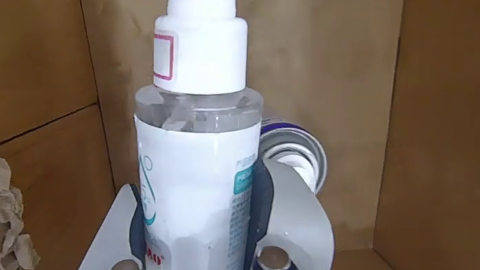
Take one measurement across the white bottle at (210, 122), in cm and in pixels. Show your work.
True size: about 3.6 cm
Edge pixels: (135, 120), (259, 124)
Apparent size = sqrt((259 - 135)^2 + (124 - 120)^2) = 124 px
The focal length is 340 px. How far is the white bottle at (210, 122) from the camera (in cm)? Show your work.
Distance from the camera = focal length * true size / apparent size = 340 * 3.6 / 124 = 9.9 cm
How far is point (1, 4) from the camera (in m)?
0.133
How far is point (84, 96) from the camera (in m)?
0.217
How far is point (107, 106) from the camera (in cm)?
24.3
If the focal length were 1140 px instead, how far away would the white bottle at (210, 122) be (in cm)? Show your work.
Distance from the camera = focal length * true size / apparent size = 1140 * 3.6 / 124 = 33.1 cm
